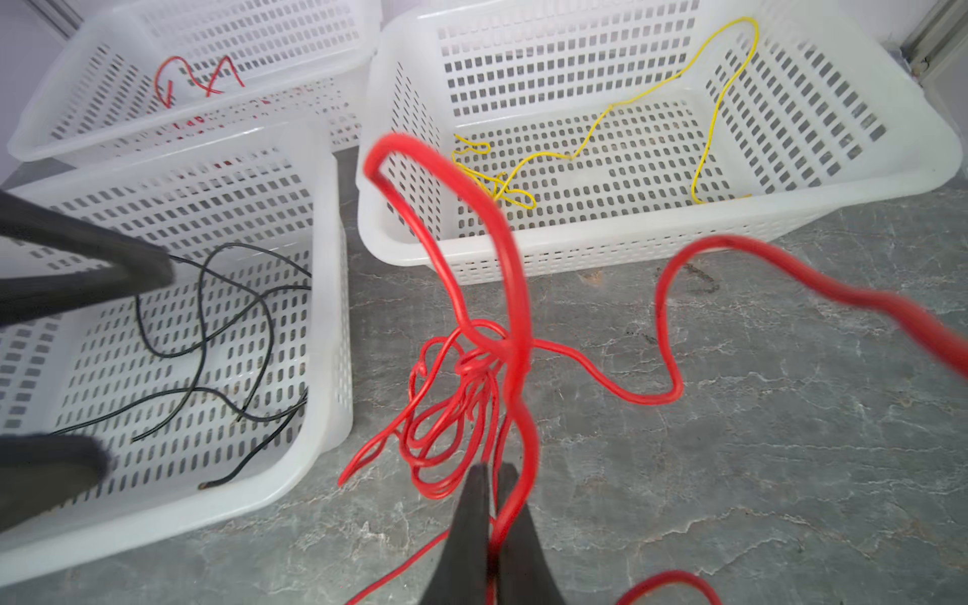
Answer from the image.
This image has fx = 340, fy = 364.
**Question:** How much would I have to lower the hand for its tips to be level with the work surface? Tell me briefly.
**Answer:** The drop is 158 mm.

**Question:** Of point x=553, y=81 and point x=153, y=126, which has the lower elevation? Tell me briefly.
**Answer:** Point x=553, y=81 is lower.

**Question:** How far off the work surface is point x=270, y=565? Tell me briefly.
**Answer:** Its height is 0 mm.

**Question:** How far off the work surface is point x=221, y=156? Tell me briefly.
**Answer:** It's 93 mm up.

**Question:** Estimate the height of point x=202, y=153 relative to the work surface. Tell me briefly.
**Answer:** Its height is 98 mm.

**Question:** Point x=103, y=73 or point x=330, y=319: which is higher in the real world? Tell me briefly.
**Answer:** It's point x=330, y=319.

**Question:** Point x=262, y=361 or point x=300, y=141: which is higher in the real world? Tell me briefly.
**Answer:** It's point x=300, y=141.

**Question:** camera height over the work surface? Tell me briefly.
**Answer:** It's 264 mm up.

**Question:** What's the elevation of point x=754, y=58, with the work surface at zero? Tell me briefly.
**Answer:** It's 61 mm up.

